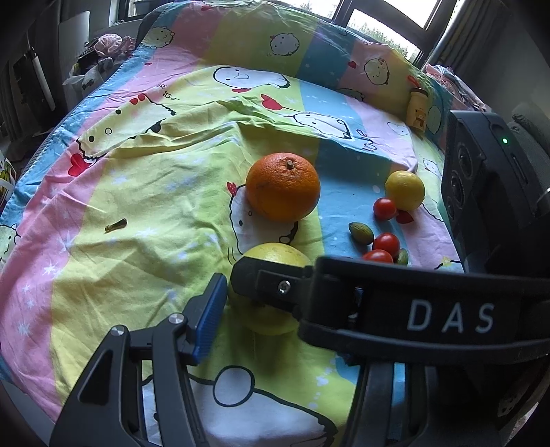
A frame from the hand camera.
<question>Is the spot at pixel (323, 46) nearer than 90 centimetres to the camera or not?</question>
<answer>Yes</answer>
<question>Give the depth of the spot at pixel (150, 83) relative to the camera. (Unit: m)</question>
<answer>0.274 metres</answer>
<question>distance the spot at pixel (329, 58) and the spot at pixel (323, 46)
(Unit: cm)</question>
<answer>3.8 centimetres</answer>
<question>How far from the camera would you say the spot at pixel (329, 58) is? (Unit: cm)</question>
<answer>42.4 centimetres</answer>
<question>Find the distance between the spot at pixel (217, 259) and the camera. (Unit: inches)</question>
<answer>4.9 inches</answer>
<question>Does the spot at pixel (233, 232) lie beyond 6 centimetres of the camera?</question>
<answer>Yes</answer>
